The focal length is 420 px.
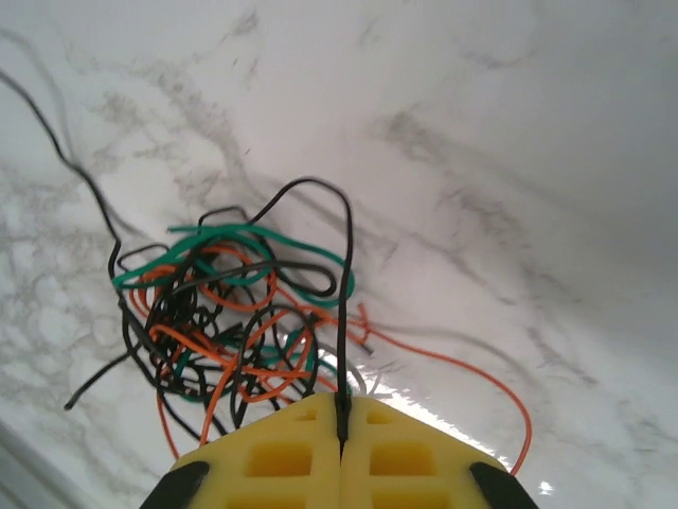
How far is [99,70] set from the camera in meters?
0.214

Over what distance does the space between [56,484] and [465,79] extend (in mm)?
313

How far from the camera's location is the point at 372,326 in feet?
0.581

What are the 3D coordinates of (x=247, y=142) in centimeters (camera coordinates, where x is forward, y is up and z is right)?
(18.9, 5.2, -4.2)

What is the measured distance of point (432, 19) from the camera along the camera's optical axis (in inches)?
6.24

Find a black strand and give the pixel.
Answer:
(342, 312)

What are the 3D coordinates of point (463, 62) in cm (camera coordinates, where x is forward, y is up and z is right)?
(15.6, 7.4, 4.7)

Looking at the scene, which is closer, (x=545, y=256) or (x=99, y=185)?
(x=545, y=256)

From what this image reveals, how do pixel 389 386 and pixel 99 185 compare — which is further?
pixel 99 185

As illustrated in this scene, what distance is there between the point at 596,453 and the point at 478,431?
0.042 m

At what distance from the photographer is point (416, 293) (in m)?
0.170

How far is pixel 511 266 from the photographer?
0.157 meters

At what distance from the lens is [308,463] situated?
72 millimetres

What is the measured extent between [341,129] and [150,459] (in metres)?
0.199

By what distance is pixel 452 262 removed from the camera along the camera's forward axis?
16.4 centimetres

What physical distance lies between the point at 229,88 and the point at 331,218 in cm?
7.7

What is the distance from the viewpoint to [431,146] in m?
0.163

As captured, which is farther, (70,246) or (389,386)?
(70,246)
